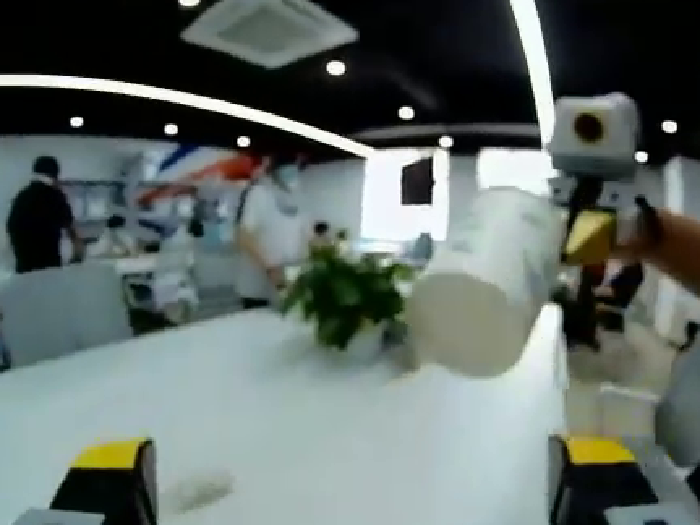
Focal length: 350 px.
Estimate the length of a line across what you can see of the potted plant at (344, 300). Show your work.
Physical size ≈ 24.6 cm
Endpoints: (330, 348), (357, 256)
Size in pixels = sqrt((357 - 330)^2 + (348 - 256)^2) = 96 px
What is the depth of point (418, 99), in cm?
393.9
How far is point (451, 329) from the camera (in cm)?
13.3
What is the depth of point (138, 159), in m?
4.31
